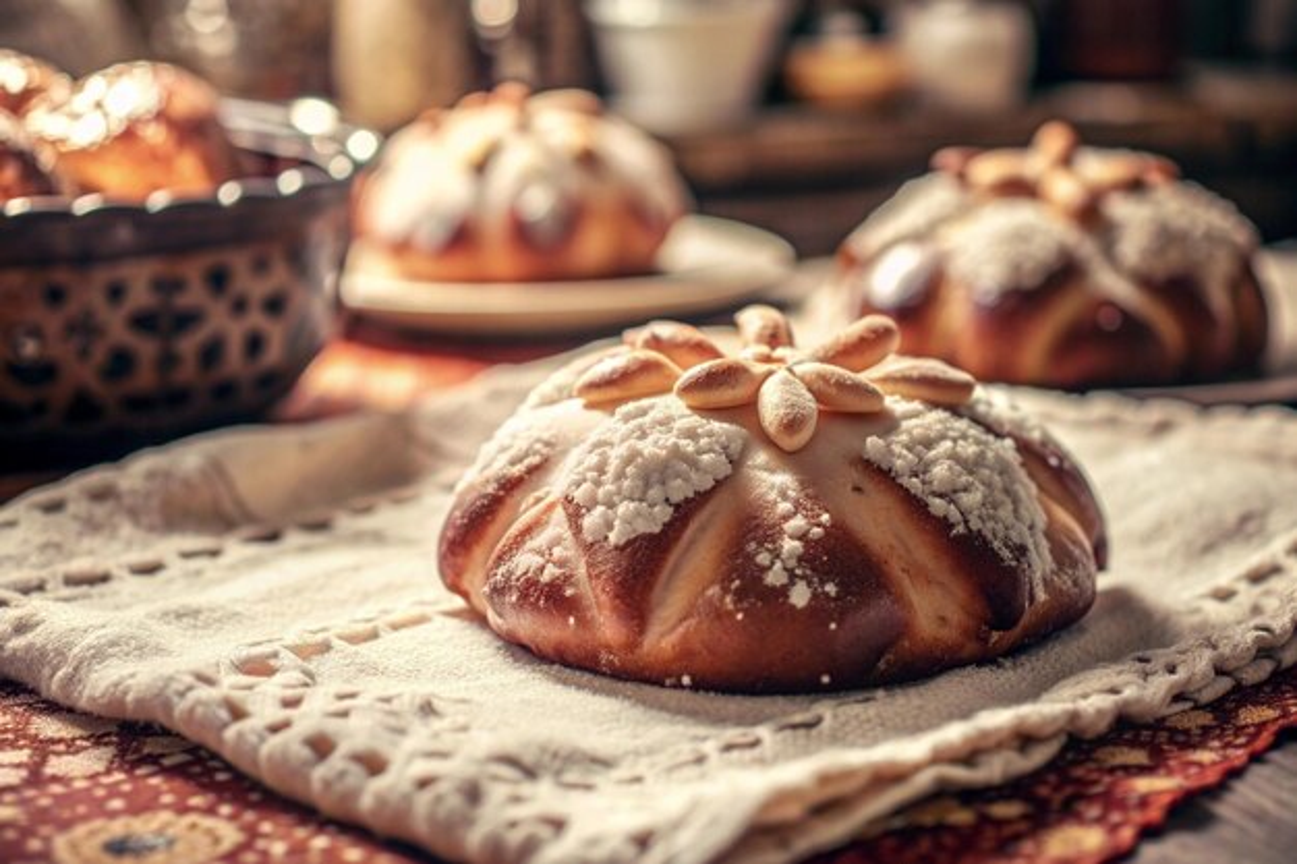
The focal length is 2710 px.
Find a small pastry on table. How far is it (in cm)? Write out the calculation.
Pixel: (1063, 268)
Opposite edges: (844, 243), (1258, 289)
Size in pixels = √((1258 − 844)² + (289 − 243)²) = 417 px
Real size ≈ 12.5 cm
Distance from the camera = focal length × real size ÷ size in pixels = 2710 × 12.5 ÷ 417 = 81.2 cm
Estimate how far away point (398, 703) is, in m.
0.565
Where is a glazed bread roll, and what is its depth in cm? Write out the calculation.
Pixel: (769, 512)
Opposite edges: (452, 512), (1099, 519)
Size in pixels = √((1099 − 452)² + (519 − 512)²) = 647 px
Real size ≈ 14.2 cm
Distance from the camera = focal length × real size ÷ size in pixels = 2710 × 14.2 ÷ 647 = 59.5 cm
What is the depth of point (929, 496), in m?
0.592
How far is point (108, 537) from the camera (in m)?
0.661
